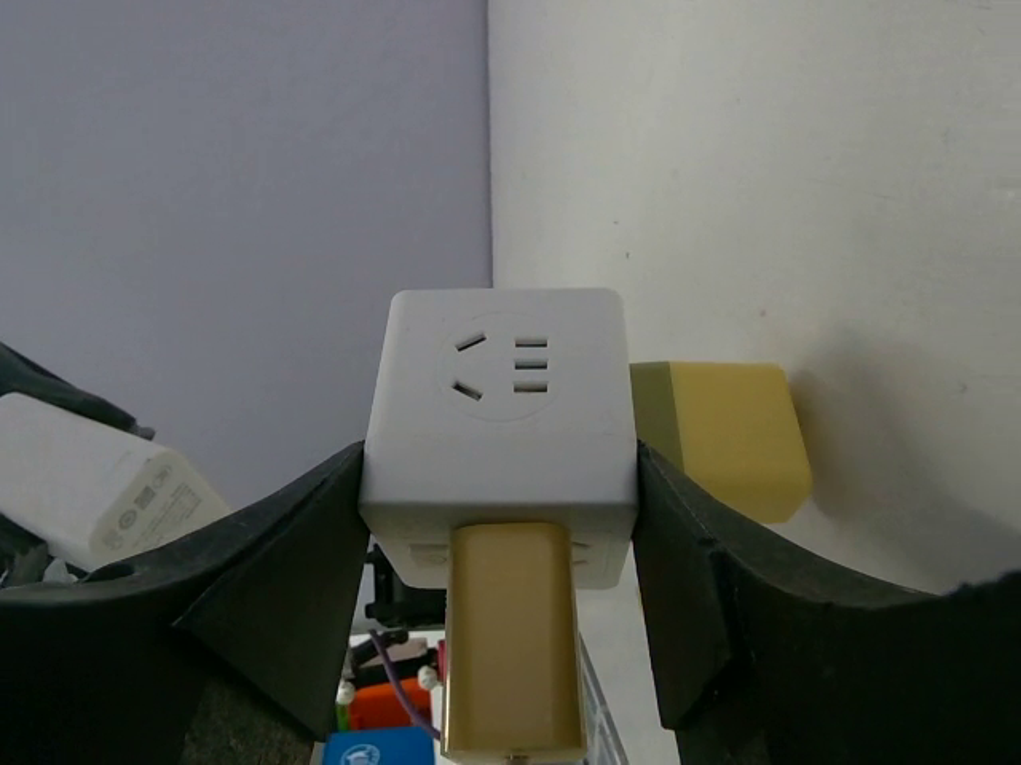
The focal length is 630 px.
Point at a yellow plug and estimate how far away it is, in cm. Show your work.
Location: (512, 700)
Opposite edges: (446, 644), (576, 642)
Apparent span = √((576 - 446)² + (644 - 642)²) = 130 px
Real span ≈ 2.4 cm
Distance from the camera = focal length × real span / apparent span = 630 × 2.4 / 130 = 11.6 cm
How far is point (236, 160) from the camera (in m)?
0.719
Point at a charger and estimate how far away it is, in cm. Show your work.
Location: (501, 474)
Opposite edges: (369, 527), (632, 524)
Apparent span = √((632 - 369)² + (527 - 524)²) = 263 px
Real span ≈ 5.5 cm
Distance from the camera = focal length × real span / apparent span = 630 × 5.5 / 263 = 13.2 cm
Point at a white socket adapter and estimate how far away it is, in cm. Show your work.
Location: (501, 423)
Opposite edges: (367, 438), (635, 438)
Apparent span = 635 - 367 = 268 px
Real span ≈ 5.7 cm
Distance from the camera = focal length × real span / apparent span = 630 × 5.7 / 268 = 13.4 cm
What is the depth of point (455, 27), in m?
0.719
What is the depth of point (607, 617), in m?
0.382
